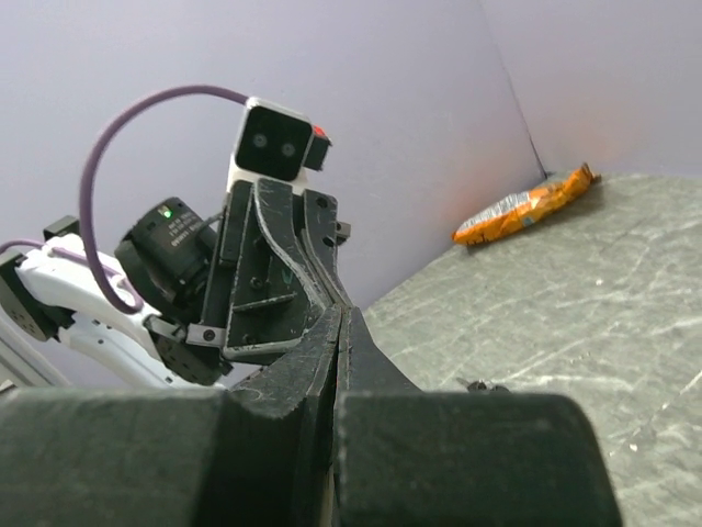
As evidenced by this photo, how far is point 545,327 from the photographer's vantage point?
57.7 cm

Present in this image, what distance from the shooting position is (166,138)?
26.73 inches

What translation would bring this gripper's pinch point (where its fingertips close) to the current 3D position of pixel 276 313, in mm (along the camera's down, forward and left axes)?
(6, 57, 34)

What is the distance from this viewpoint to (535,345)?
562 millimetres

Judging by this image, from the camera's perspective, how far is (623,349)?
49.1cm

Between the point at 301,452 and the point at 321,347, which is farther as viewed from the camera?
the point at 321,347

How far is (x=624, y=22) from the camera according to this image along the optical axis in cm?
63.2

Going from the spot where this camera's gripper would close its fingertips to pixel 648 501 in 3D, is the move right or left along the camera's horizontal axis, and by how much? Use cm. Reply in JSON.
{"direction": "right", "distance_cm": 24.9}

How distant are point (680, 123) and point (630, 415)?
48.7 cm

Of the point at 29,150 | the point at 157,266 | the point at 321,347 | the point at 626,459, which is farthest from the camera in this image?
the point at 29,150

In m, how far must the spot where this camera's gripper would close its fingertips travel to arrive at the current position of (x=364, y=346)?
0.046

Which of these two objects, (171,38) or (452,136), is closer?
(171,38)

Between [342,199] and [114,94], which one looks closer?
[114,94]

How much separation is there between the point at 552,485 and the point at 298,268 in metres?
0.166

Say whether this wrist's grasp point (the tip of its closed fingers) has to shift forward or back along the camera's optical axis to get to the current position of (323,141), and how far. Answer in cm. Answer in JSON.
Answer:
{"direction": "forward", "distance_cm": 12.8}

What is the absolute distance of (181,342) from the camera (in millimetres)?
328

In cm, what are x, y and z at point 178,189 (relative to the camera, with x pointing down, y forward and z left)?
(-11.7, 70.3, 29.6)

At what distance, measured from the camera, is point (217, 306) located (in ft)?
0.762

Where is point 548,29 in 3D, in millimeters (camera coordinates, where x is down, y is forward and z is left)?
(-403, 742, -330)

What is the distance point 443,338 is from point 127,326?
44.4 centimetres

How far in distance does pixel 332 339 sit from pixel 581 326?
1.745 ft

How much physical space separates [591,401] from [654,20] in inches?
20.92

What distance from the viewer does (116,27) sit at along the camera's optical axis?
0.624m

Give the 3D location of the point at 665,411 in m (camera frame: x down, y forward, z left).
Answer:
(0.145, 0.412, -0.296)

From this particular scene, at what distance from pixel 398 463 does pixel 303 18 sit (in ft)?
2.645

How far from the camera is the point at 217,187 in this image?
0.726 m

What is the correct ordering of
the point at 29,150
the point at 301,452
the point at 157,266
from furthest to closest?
the point at 29,150
the point at 157,266
the point at 301,452
